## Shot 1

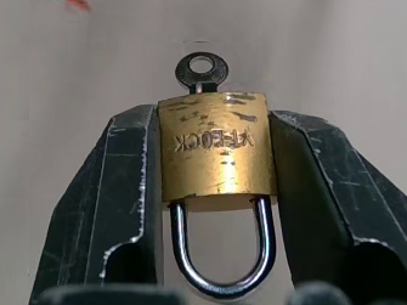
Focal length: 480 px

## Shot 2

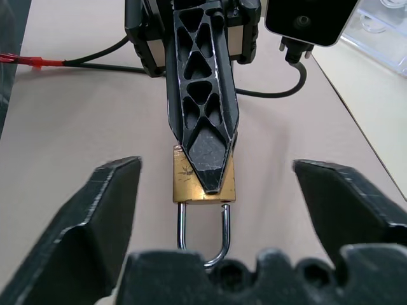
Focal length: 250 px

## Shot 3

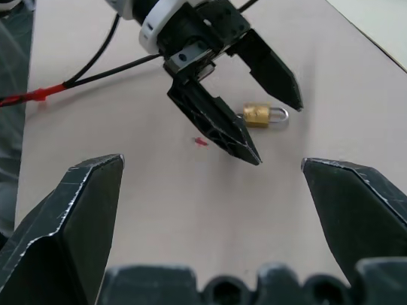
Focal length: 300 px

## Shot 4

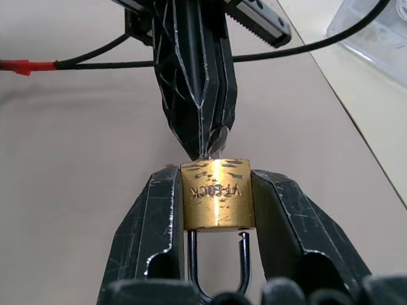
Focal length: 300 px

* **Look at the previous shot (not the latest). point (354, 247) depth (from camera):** 7.6 centimetres
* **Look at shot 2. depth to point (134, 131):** 25.2 centimetres
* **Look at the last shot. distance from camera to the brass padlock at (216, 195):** 9.9 centimetres
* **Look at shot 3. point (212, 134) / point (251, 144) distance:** 2.8 centimetres
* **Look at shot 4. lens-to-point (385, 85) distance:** 41.0 centimetres
